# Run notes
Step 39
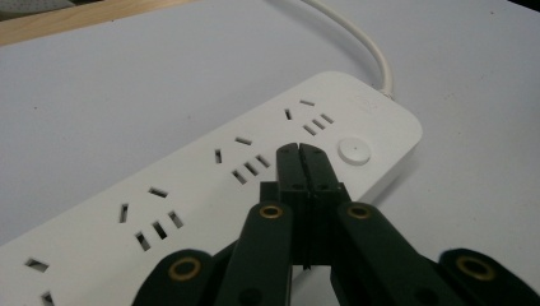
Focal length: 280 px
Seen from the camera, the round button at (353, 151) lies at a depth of 12.3 centimetres.
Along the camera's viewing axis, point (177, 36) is 23.0 centimetres out.
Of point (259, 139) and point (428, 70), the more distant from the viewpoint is point (428, 70).
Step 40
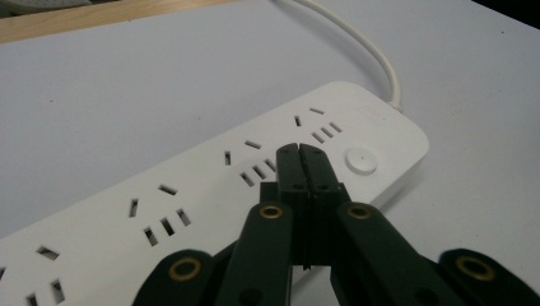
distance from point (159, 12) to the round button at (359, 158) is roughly 28.0 centimetres
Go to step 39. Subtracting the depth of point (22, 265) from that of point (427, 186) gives 6.5 centimetres.
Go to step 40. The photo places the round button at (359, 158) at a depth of 12.6 centimetres.
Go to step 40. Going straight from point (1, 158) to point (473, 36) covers 40.0 centimetres.
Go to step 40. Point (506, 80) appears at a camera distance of 23.7 centimetres.
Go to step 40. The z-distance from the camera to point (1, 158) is 14.7 centimetres.
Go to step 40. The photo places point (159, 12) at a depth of 29.6 centimetres.
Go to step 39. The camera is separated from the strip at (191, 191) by 10.7 centimetres.
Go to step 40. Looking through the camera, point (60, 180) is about 14.2 centimetres away.
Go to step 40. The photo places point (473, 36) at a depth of 28.4 centimetres.
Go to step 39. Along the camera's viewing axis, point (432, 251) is 12.6 centimetres out.
